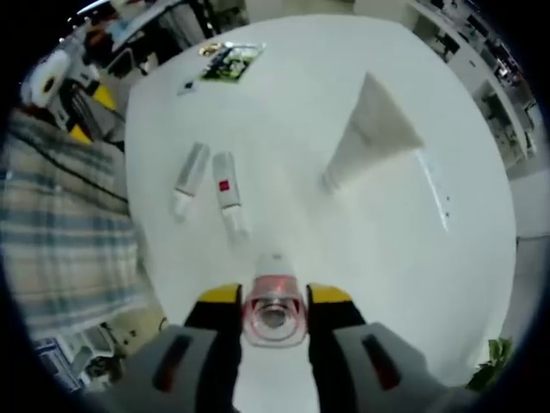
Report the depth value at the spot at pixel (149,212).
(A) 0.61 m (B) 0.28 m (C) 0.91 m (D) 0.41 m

B

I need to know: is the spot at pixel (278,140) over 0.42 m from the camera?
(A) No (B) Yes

A

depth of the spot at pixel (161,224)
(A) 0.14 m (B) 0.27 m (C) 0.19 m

B

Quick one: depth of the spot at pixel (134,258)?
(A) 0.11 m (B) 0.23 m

B

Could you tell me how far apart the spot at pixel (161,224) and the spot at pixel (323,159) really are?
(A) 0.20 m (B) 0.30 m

B

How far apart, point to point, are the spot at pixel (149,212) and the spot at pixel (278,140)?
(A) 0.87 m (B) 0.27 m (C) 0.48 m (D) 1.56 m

B

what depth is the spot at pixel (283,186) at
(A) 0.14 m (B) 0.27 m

B

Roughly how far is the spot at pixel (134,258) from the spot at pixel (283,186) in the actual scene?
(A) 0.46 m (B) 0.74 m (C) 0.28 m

C

